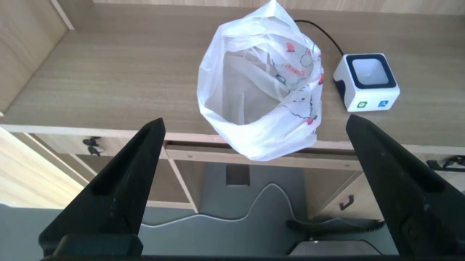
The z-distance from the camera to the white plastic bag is 535 millimetres.
